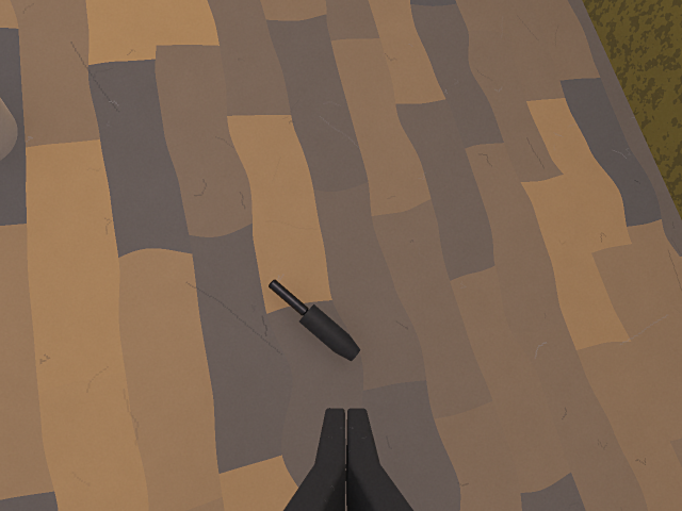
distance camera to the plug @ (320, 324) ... 18 centimetres
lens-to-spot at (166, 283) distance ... 18 centimetres
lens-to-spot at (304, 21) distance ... 23 centimetres
